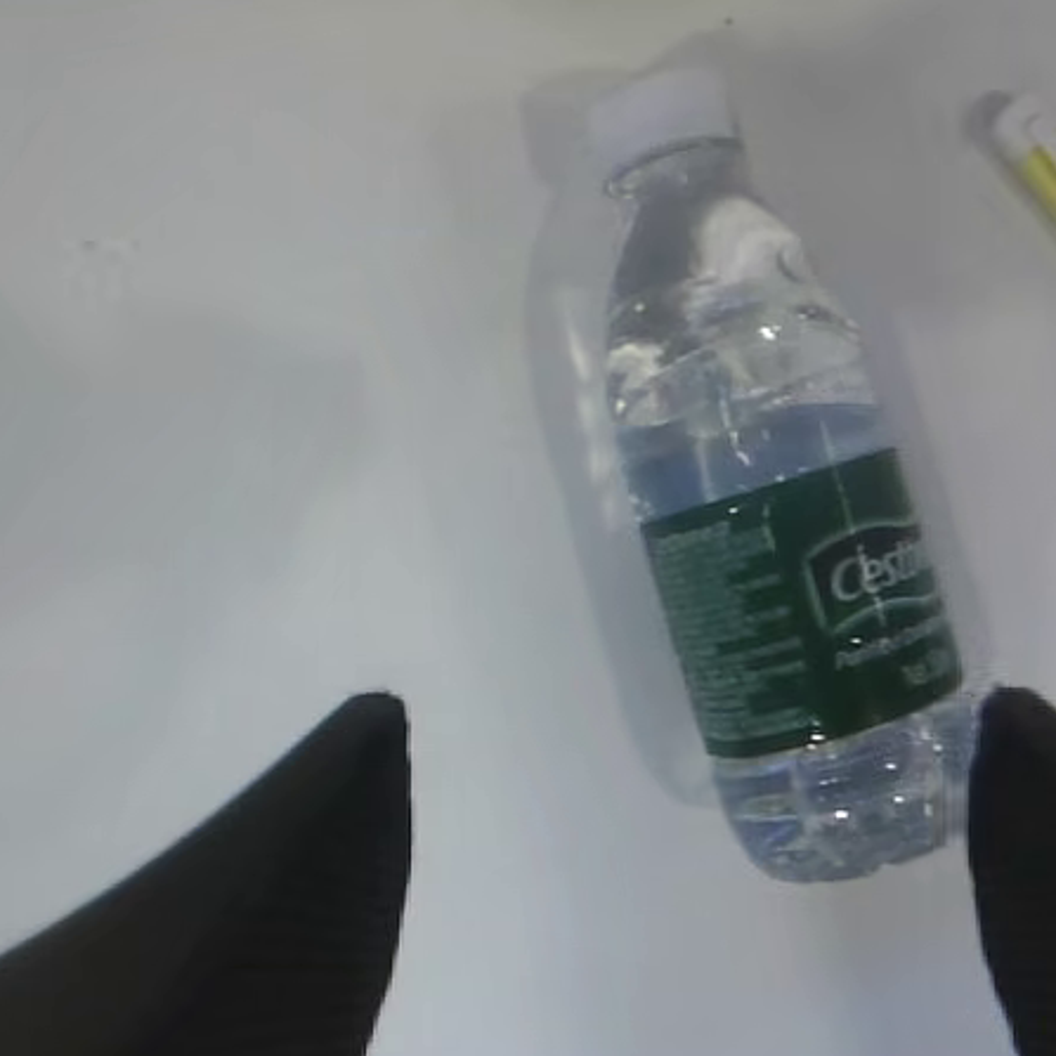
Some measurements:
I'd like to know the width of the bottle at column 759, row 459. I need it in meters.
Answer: 0.057 m
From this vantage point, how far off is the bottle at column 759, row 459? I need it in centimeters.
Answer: 23.6 cm
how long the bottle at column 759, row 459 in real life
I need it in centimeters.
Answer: 17.3 cm
